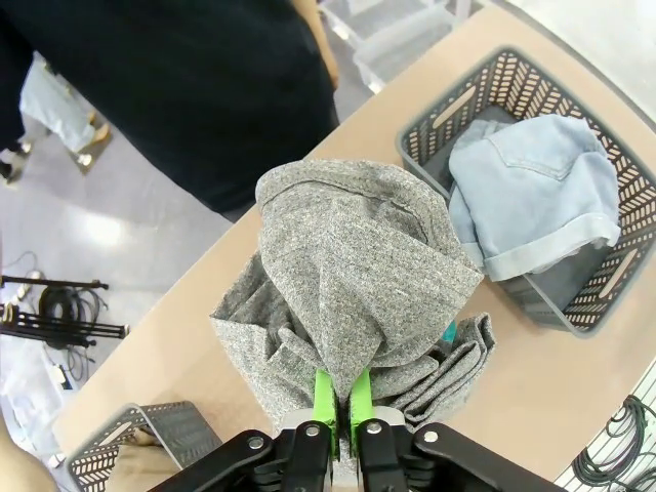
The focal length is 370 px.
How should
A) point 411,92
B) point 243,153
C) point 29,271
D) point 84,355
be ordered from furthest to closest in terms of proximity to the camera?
1. point 29,271
2. point 84,355
3. point 243,153
4. point 411,92

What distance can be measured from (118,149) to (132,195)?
12.85 inches

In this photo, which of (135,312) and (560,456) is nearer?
(560,456)

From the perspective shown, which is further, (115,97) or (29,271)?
(29,271)

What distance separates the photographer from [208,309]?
1.697ft

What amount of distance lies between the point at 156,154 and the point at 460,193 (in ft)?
1.411

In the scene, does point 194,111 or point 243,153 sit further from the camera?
point 243,153

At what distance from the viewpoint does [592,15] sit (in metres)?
1.078

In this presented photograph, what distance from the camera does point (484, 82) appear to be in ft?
1.372

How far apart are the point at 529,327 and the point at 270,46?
1.625 feet

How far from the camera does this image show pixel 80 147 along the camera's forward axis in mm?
1622

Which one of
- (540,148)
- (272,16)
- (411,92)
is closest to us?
(540,148)

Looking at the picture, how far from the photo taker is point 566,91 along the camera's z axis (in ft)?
1.144

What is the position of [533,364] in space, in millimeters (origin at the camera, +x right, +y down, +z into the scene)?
(267, 150, 416)

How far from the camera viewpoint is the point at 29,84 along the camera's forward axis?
113.5cm

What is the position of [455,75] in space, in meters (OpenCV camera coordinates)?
(0.199, -0.270, 0.512)

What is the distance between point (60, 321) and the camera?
4.567 feet

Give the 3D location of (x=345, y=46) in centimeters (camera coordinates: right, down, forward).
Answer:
(8.8, -96.5, 159.7)

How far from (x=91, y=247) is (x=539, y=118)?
1922 millimetres

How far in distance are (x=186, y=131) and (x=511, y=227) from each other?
42.1cm

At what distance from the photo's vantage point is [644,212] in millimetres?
350

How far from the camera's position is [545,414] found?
1.305ft

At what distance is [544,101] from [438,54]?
0.671ft
